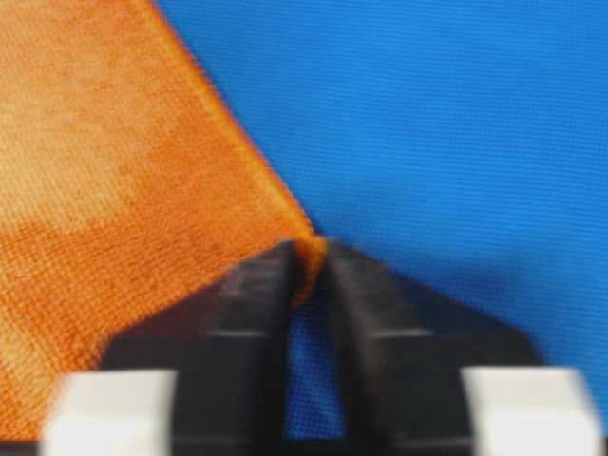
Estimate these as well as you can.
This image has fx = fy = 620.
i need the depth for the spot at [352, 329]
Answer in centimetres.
10.7cm
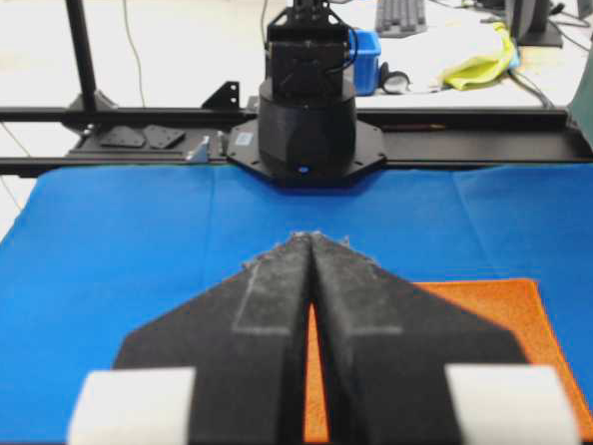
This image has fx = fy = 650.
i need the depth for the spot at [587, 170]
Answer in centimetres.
74.5cm
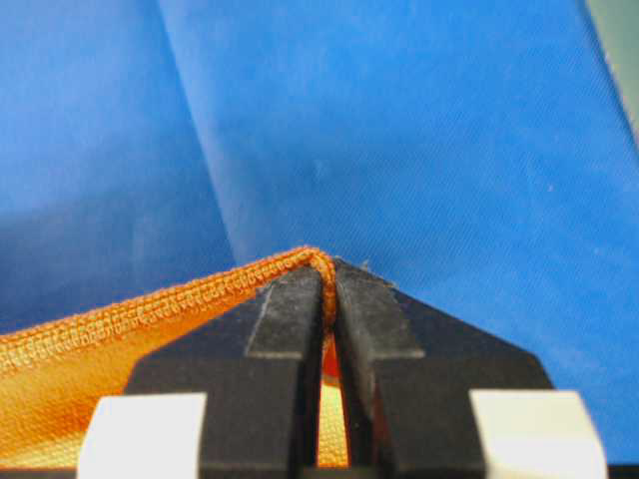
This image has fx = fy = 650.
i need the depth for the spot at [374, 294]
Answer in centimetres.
12.0cm
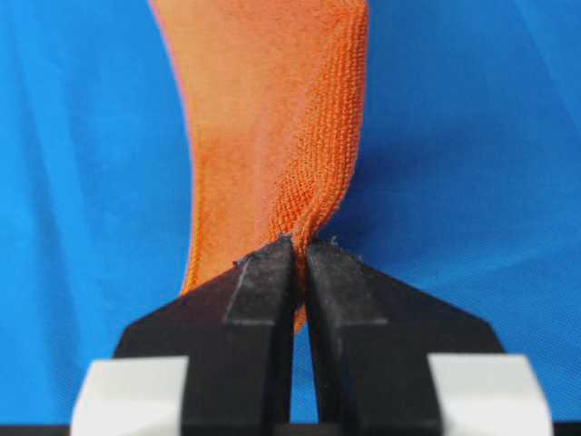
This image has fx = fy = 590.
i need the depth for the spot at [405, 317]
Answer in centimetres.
9.0cm
